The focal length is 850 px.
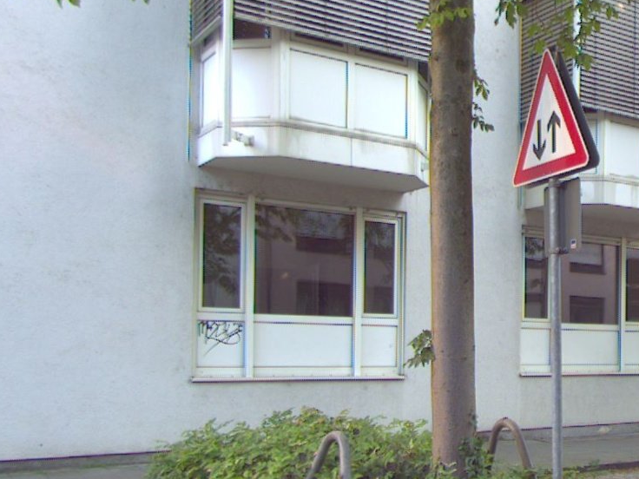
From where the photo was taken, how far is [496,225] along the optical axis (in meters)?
12.2

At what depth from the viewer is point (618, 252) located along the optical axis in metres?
13.2

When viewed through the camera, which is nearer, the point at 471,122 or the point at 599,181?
the point at 471,122

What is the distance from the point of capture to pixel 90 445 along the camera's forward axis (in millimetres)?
9731

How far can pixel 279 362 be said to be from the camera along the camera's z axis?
1078 centimetres

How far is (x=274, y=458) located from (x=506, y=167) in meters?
2.40

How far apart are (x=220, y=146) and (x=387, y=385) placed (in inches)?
145

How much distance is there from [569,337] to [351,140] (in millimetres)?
5037

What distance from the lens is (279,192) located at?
428 inches

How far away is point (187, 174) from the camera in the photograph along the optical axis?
1044cm

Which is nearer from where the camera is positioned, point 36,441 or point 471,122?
point 471,122

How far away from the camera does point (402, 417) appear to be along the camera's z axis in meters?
6.51

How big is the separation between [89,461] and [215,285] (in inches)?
205

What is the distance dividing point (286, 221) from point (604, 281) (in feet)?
19.4

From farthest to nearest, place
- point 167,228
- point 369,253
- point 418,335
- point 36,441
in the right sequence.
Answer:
point 369,253 > point 167,228 > point 36,441 > point 418,335

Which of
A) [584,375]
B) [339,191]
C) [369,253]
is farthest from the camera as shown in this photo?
[369,253]

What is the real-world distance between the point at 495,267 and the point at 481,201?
0.93m

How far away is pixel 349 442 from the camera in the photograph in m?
5.65

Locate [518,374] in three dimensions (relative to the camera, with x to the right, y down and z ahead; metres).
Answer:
(2.86, 1.87, 12.11)

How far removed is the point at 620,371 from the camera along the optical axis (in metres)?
13.0

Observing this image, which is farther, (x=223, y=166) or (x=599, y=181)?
(x=599, y=181)

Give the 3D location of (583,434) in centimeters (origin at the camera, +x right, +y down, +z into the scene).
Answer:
(381, 271, 1190)

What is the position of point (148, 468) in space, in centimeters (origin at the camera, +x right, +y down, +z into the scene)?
(-131, 173, 703)
